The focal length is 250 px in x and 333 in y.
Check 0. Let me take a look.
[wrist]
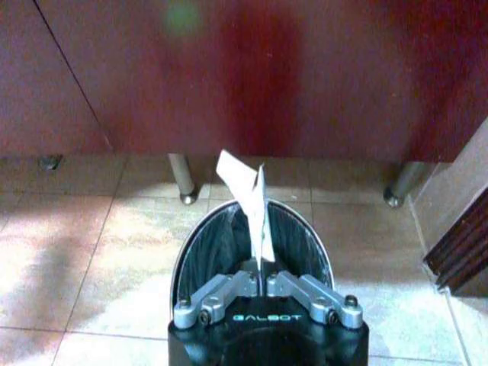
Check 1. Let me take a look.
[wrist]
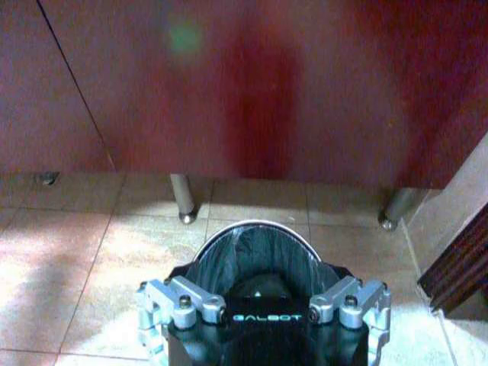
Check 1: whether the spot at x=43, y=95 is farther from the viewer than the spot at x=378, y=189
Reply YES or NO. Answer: NO
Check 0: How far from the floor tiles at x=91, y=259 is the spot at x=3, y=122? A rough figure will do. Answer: approximately 30 centimetres
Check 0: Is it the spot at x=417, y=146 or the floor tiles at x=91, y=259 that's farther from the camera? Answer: the floor tiles at x=91, y=259
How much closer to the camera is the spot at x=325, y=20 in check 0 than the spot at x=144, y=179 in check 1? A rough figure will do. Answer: 46 centimetres
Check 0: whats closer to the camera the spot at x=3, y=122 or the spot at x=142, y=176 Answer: the spot at x=3, y=122
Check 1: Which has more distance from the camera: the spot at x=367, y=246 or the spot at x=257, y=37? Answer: the spot at x=367, y=246
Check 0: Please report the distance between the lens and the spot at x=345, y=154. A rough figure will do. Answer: approximately 53 centimetres
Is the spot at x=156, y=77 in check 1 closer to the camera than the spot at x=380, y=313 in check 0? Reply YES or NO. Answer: YES
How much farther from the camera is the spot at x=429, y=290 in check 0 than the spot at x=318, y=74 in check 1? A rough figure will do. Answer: 16 centimetres
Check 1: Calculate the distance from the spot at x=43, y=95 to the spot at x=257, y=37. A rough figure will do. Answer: approximately 40 centimetres
